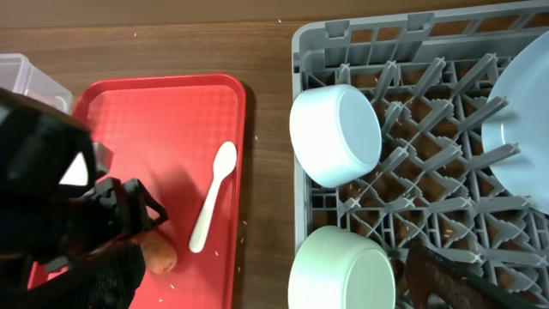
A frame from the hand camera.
| camera range to the spot at pixel (83,118) | 18.6 inches. |
| deeper of the pale green bowl and the spot at pixel (469,136) | The spot at pixel (469,136). |
